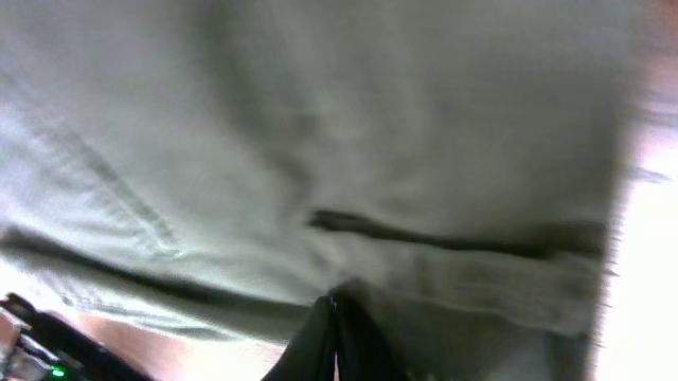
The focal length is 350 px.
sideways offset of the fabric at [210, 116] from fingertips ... Left by 3.8 centimetres
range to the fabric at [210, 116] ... 10.3 centimetres
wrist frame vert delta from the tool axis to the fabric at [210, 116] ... Up by 4.8 centimetres
